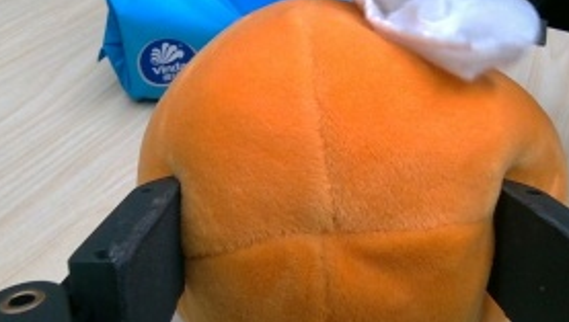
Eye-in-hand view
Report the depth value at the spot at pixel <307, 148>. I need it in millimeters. 75 millimeters
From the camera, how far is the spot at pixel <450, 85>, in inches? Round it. 3 inches
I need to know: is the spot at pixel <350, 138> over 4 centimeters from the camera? yes
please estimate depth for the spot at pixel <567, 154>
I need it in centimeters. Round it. 26 centimeters
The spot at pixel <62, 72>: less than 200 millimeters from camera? no
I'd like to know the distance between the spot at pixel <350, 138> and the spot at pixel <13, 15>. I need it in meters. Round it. 0.38 meters
